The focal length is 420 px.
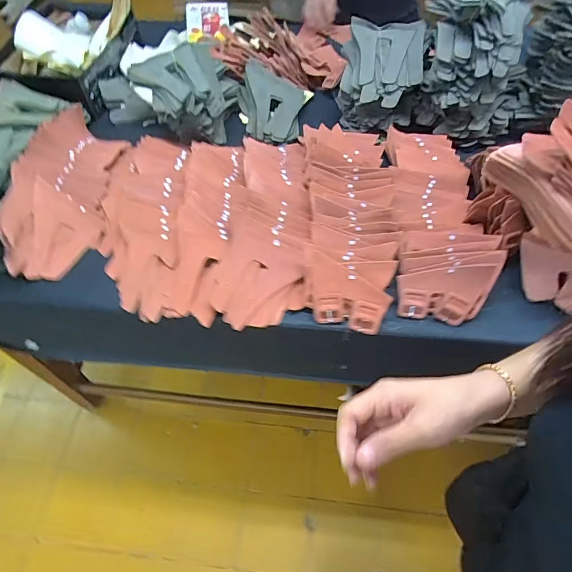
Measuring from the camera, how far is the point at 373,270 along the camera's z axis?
0.687 meters

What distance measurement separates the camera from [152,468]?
4.294 ft

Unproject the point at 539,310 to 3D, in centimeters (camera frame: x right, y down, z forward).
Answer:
(42.4, 4.1, 69.7)

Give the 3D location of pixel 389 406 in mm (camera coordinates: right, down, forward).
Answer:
(85, 99, 341)

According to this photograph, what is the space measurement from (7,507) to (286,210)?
1.278 m

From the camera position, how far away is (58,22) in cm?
106.6

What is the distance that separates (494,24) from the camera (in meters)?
0.758

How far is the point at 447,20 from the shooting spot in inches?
32.01

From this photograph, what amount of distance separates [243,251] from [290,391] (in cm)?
58.8

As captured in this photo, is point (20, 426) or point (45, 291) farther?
point (20, 426)

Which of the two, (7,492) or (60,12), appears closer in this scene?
(60,12)

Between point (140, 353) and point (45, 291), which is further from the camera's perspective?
point (140, 353)

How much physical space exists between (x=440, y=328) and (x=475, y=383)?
0.369m

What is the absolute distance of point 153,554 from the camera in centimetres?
118.0

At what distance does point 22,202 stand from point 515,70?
3.254 feet

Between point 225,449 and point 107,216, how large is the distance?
0.842 meters

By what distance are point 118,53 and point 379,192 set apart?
30.04 inches

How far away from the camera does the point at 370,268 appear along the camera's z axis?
0.688 meters

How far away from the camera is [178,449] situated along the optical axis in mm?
1327

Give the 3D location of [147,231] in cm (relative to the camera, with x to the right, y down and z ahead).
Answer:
(-25.8, -10.2, 77.5)

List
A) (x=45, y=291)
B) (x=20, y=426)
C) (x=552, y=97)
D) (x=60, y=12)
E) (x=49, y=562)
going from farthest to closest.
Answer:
(x=20, y=426), (x=49, y=562), (x=60, y=12), (x=552, y=97), (x=45, y=291)

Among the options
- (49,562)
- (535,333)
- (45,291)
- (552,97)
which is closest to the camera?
(535,333)

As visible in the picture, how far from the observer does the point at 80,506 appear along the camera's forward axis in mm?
1269
